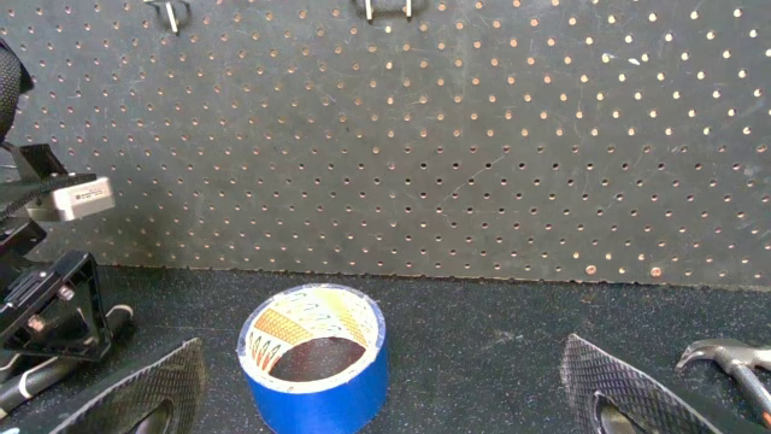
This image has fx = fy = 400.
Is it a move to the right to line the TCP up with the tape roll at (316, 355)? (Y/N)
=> N
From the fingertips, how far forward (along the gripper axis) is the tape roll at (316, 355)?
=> 13.7 centimeters
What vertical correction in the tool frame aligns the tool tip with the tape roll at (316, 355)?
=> 15.3 centimeters down
